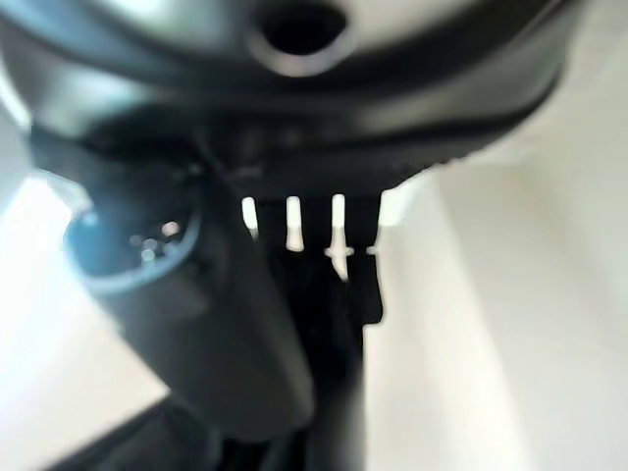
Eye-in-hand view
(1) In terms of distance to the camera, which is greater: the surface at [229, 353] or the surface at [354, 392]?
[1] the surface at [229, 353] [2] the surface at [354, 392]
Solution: [2]
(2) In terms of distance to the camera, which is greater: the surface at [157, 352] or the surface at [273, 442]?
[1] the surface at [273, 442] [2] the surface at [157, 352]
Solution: [1]
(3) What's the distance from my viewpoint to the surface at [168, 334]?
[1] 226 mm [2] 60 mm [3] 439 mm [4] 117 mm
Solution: [2]
